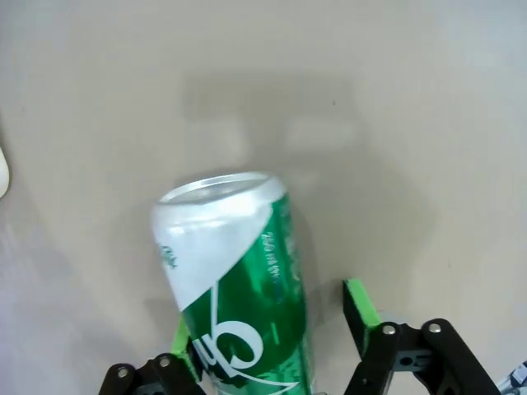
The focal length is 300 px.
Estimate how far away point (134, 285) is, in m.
0.13
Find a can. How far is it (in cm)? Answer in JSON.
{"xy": [224, 230], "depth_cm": 8.3}
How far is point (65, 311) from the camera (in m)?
0.13
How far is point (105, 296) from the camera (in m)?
0.13
